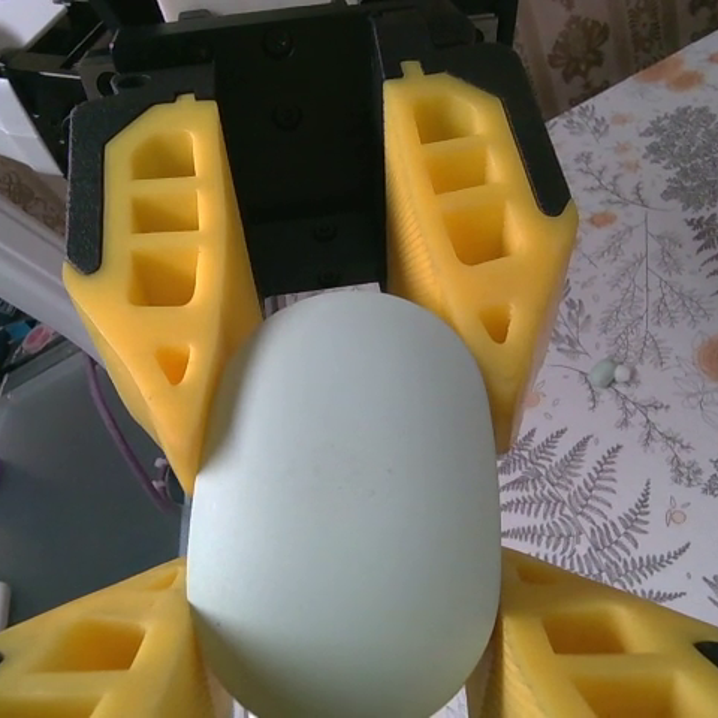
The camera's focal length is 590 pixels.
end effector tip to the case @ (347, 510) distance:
0.030 metres
